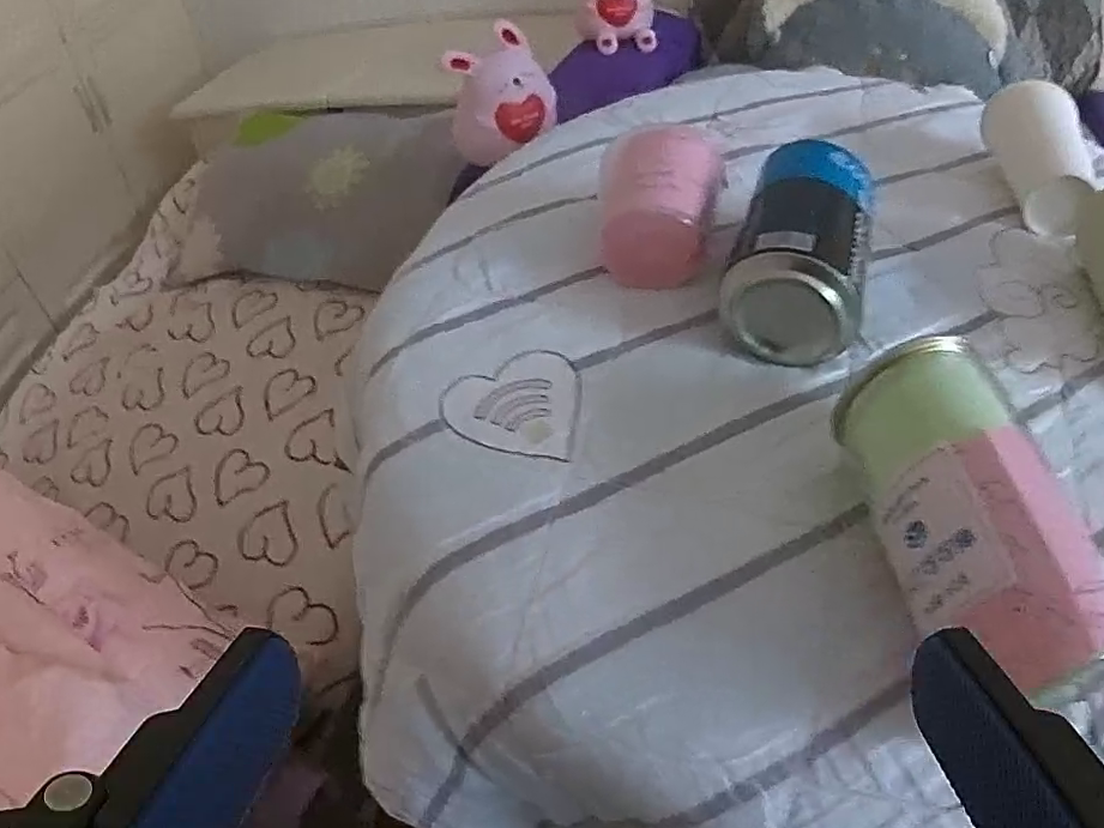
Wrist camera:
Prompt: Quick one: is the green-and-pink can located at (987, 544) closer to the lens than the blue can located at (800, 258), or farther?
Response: closer

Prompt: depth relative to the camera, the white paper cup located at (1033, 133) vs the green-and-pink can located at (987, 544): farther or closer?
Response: farther

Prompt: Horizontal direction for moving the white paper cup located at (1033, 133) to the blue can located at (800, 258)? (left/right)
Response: left

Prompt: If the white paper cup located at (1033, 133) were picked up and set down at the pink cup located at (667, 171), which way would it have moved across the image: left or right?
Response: left

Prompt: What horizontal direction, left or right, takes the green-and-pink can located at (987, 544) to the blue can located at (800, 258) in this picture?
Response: left

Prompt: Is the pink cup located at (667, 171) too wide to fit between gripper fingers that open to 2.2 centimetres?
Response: yes

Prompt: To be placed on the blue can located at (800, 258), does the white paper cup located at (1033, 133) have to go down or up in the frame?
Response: down

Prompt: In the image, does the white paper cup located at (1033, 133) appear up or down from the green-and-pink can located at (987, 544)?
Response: up

